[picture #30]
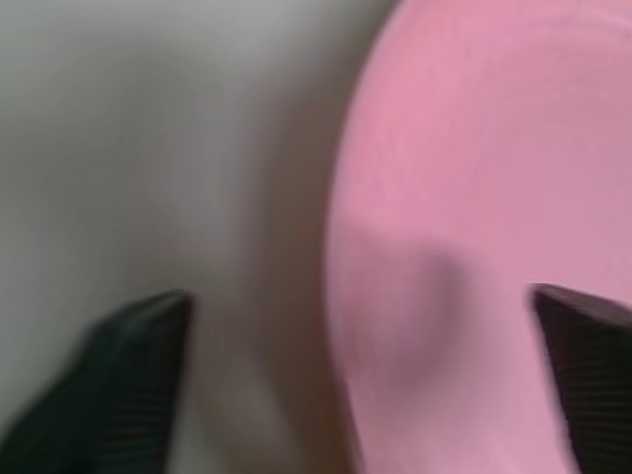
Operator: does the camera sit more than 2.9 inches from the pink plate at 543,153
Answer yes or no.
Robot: Yes
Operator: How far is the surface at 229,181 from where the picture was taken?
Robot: 4.9 inches
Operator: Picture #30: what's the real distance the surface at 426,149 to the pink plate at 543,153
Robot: 1.7 inches
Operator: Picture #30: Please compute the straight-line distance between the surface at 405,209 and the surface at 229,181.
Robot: 1.6 inches
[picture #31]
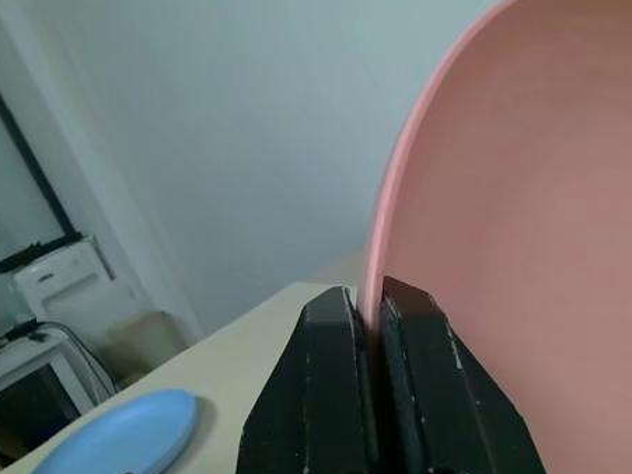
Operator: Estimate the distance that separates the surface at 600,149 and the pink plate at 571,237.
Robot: 1.1 inches
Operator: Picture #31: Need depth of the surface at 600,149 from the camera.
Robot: 5.9 inches
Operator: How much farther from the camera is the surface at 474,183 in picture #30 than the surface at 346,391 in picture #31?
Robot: 2.9 inches
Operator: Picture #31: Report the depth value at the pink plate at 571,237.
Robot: 5.5 inches
